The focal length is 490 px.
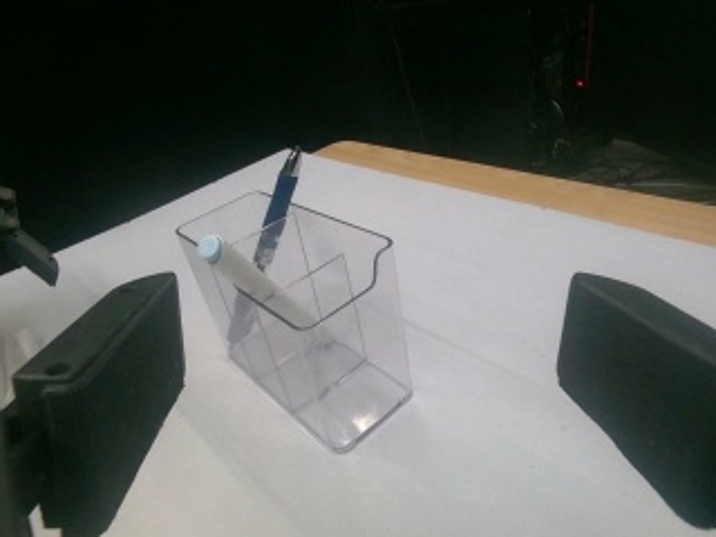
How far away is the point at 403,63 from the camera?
4.961 ft

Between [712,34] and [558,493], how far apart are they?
1.672 metres

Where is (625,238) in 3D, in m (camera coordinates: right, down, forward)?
(0.200, -0.023, 0.382)

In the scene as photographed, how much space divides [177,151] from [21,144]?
1.053 ft

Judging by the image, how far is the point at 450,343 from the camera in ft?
1.032

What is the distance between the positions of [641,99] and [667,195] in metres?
0.336

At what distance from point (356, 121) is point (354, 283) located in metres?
1.277

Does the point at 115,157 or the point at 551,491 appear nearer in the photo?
the point at 551,491

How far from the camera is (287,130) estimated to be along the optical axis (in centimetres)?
131.1

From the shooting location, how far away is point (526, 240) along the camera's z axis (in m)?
0.402

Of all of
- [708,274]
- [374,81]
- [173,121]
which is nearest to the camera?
[708,274]

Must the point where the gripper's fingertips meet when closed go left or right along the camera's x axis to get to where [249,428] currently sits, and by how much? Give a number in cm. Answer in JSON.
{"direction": "left", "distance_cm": 6.3}

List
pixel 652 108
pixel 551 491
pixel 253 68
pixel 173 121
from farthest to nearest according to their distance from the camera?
1. pixel 652 108
2. pixel 253 68
3. pixel 173 121
4. pixel 551 491

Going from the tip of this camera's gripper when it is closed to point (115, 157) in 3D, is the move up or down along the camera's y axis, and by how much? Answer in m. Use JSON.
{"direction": "up", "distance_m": 0.247}

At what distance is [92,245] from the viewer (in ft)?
1.737

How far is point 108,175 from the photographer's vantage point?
1.011 meters

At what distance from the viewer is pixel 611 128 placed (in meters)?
1.859

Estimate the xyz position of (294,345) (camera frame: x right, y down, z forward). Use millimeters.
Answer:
(-29, 35, 218)

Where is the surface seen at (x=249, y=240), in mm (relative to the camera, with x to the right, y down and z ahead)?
(-62, -16, 273)

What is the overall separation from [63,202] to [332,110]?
29.89 inches

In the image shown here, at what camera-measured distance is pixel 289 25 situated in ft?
4.068

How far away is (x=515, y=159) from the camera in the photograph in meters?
1.618

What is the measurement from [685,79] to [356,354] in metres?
1.747

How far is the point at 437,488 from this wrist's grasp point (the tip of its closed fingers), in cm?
15.9

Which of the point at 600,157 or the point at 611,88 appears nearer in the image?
the point at 611,88

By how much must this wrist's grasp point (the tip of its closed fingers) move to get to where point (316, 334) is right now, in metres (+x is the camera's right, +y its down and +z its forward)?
(-0.018, 0.022, 0.100)

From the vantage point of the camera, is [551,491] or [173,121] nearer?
[551,491]
